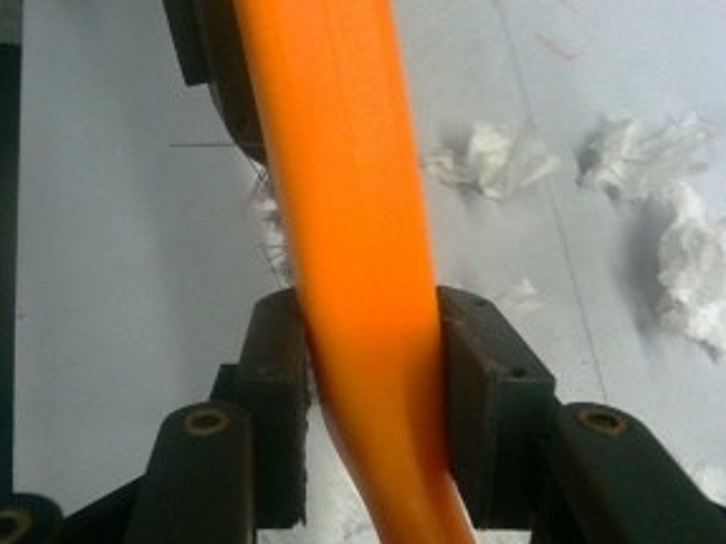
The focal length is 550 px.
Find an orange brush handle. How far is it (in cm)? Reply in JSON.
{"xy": [322, 54], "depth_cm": 8.0}
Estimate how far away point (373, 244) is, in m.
0.085
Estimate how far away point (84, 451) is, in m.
0.178
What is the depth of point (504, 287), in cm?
20.1
